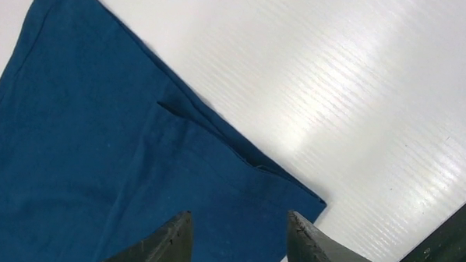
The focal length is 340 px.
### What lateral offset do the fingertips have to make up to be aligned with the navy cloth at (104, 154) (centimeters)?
Left by 11.4 centimeters.

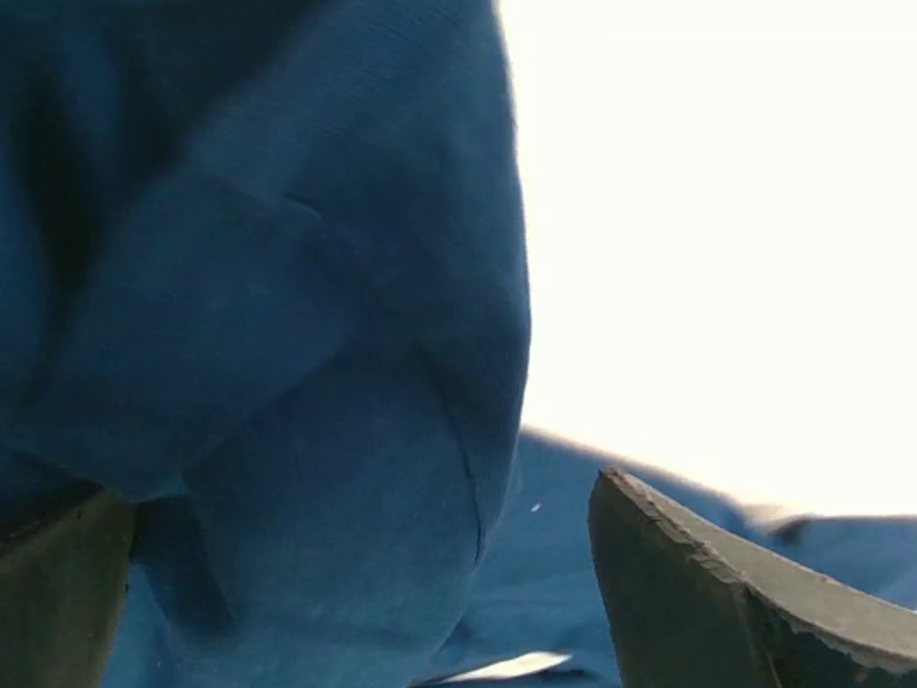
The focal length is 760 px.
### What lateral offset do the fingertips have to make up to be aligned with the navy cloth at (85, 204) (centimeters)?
Left by 3.7 centimeters.

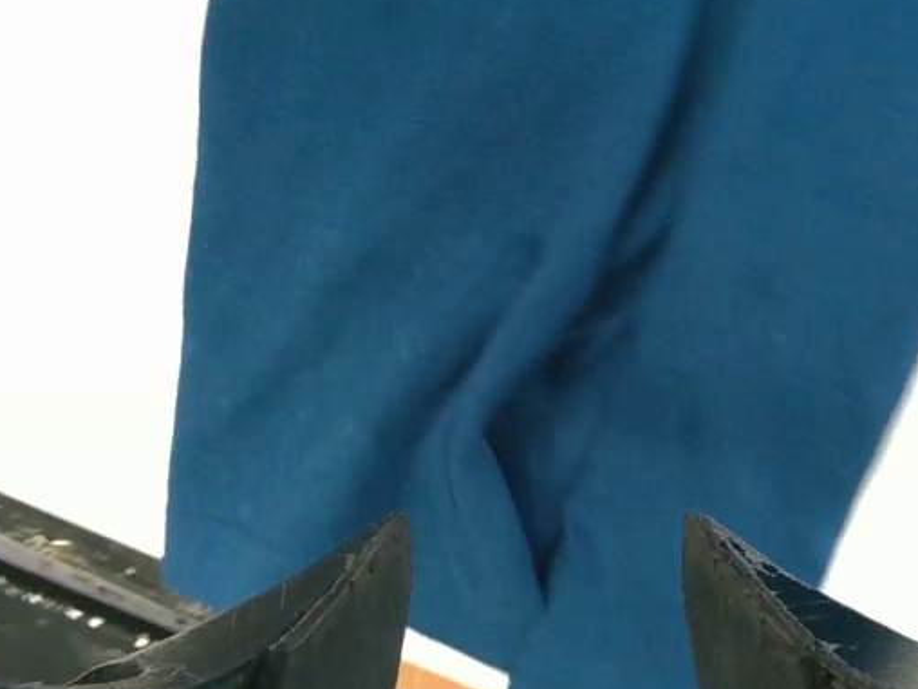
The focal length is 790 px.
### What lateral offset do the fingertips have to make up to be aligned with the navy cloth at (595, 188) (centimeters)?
Right by 1.2 centimeters.

